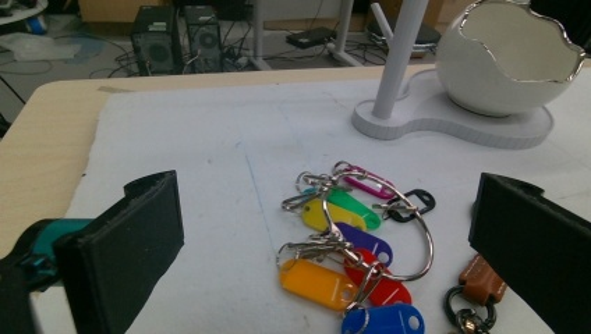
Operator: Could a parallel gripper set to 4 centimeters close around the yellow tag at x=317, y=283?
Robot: yes
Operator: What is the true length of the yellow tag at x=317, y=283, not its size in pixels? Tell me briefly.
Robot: Somewhere around 4.7 centimeters.
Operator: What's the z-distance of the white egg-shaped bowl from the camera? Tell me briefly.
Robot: 36.3 centimeters or so.
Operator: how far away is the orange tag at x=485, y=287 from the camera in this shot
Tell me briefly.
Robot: The camera is 18.1 centimeters from the orange tag at x=485, y=287.
